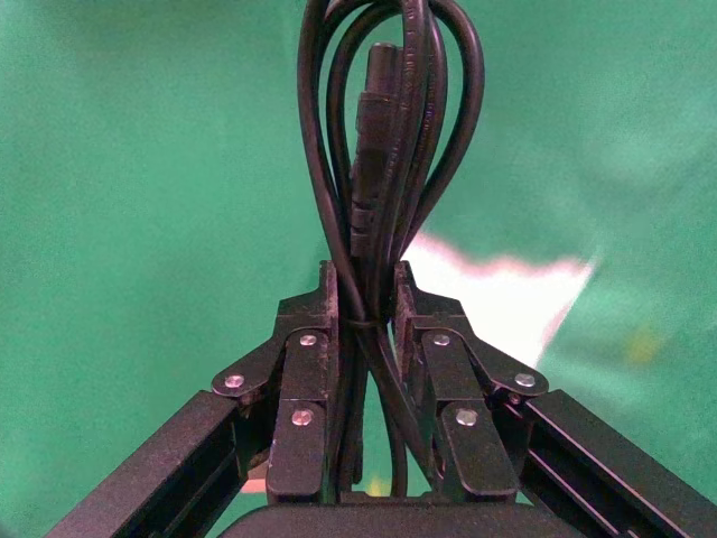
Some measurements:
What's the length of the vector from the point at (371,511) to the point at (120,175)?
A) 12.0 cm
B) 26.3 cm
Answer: B) 26.3 cm
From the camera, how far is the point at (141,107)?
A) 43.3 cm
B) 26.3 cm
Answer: B) 26.3 cm
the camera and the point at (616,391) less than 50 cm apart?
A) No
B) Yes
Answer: B) Yes
